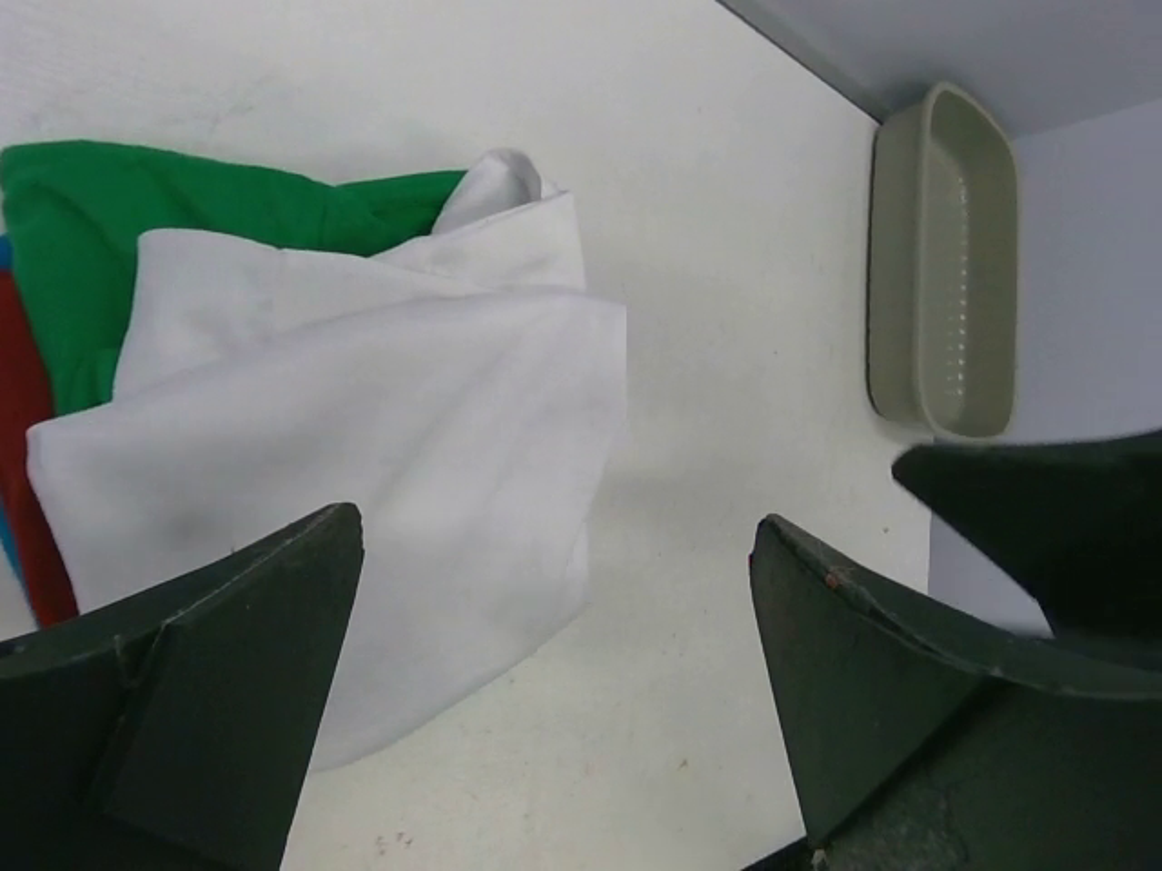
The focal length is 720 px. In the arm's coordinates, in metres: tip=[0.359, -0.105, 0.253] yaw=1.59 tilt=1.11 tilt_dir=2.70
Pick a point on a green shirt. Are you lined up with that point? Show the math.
Green shirt: at (82, 200)
Going straight down, the gripper lands at: (228, 493)
Gap right in the picture ≈ -0.066 m
Gap up in the picture ≈ 0.107 m
Picture right, in the arm's axes = (cos(yaw), sin(yaw)) = (cos(1.59), sin(1.59)) = (-0.019, 1.000)
Picture up, in the arm's axes = (-sin(yaw), cos(yaw)) = (-1.000, -0.019)
Move = gap right × picture right + gap up × picture up = -0.066 × (-0.019, 1.000) + 0.107 × (-1.000, -0.019) = (-0.106, -0.068) m
Target = tip + move = (0.359, -0.105) + (-0.106, -0.068) = (0.253, -0.173) m
Distance to move = √((-0.106)² + (-0.068)²) = 0.126 m
Lined up (within 0.02 m)? 0.126 ≥ 0.02, so no
